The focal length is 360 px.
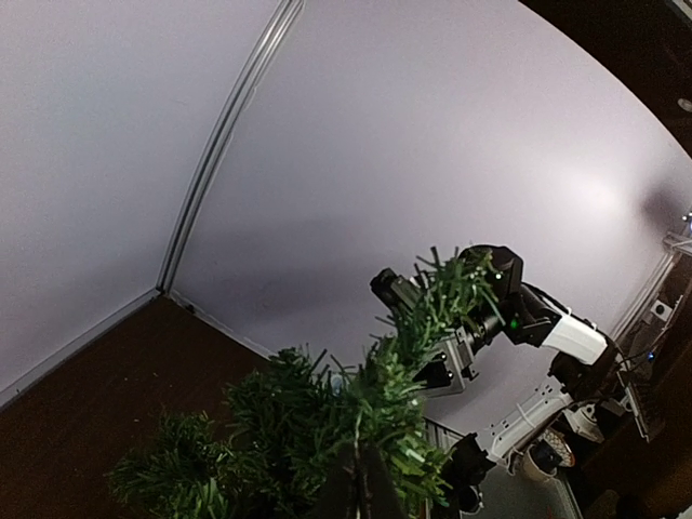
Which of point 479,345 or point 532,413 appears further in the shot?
point 532,413

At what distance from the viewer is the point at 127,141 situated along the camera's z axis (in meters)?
0.445

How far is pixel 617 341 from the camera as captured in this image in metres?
0.732

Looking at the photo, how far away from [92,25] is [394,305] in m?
0.465

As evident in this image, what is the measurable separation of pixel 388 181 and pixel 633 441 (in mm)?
2761

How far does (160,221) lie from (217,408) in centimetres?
38.9

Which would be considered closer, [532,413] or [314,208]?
[532,413]

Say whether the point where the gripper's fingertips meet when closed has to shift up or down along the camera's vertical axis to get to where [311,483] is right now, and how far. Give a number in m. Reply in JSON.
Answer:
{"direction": "down", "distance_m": 0.052}

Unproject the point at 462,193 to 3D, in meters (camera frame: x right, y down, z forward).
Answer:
(0.214, -0.156, 0.699)

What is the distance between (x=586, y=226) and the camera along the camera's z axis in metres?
0.687

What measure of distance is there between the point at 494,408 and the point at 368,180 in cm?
64.9

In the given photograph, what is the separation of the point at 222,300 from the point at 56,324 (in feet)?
1.332

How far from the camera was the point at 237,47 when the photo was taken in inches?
22.46

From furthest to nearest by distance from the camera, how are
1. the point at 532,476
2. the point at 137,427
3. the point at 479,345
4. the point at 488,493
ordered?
the point at 532,476, the point at 488,493, the point at 137,427, the point at 479,345

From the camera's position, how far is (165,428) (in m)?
0.220

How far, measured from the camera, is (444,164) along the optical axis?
0.686 m

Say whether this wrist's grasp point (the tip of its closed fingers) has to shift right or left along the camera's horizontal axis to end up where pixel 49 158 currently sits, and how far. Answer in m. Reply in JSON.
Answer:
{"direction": "left", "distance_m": 0.365}

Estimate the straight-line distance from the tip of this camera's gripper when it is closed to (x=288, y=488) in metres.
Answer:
0.105

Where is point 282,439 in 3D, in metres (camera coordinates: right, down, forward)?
(-0.039, 0.091, 0.181)

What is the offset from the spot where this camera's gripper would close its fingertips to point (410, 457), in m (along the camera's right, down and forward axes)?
(0.017, 0.008, 0.014)

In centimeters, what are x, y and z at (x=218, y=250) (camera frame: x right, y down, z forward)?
(-31.0, -4.7, 78.6)

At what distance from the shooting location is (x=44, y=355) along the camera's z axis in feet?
1.458

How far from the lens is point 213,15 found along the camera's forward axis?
17.68 inches

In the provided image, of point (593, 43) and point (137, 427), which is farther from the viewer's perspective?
point (593, 43)

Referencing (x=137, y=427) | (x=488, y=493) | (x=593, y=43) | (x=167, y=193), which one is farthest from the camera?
(x=593, y=43)

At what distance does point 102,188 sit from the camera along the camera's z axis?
1.461ft

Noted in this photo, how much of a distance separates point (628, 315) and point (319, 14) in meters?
0.986
